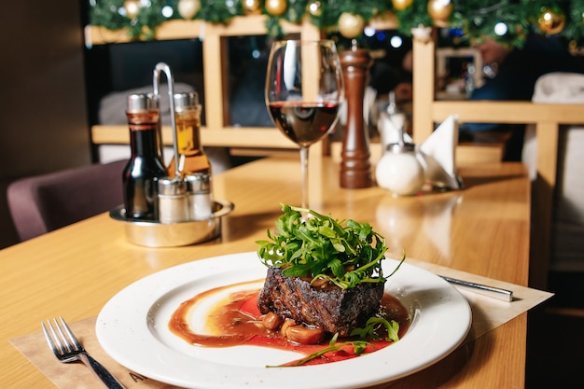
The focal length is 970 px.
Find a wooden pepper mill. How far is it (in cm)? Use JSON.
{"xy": [354, 121], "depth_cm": 143.4}
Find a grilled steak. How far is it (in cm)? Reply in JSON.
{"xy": [319, 302], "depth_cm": 81.5}
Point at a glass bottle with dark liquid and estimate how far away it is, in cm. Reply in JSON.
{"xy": [143, 158], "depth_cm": 110.5}
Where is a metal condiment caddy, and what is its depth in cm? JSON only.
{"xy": [177, 195], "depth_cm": 108.2}
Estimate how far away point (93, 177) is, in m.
1.50
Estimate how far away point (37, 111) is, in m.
1.88
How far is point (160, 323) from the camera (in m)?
0.84
